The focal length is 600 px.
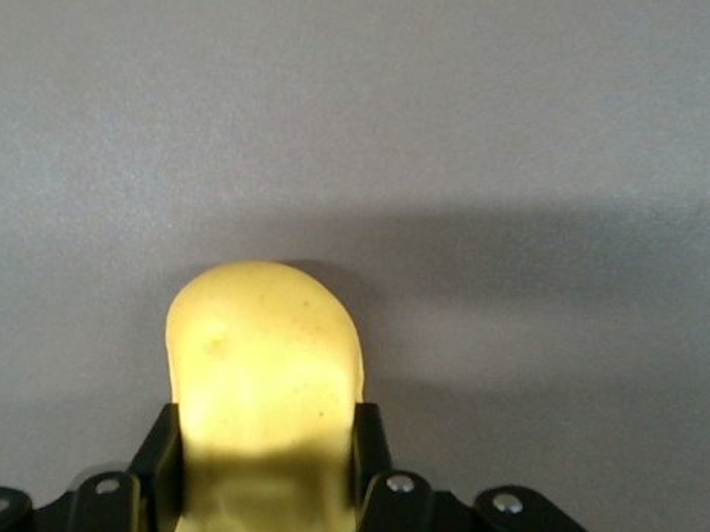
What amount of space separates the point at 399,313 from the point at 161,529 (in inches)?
3.38

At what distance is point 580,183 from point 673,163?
0.090ft

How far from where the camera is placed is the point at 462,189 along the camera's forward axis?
177mm

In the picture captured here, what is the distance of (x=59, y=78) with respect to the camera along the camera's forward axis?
6.67 inches

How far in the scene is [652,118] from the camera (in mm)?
177

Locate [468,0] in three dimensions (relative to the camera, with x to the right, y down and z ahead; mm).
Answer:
(33, -78, 173)

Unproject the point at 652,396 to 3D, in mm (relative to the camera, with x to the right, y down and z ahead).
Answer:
(87, 38, 183)

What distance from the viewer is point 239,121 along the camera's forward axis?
173 mm

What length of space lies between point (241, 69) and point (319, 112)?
0.03 metres

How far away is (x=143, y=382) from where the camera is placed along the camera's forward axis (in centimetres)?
17.7

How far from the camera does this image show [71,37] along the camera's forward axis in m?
0.17

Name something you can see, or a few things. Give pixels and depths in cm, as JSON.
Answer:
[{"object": "potato", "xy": [266, 393], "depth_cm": 14.4}]

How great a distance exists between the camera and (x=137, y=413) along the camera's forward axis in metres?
0.18

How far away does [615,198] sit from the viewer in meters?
0.18

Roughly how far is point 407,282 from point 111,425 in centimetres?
9.9
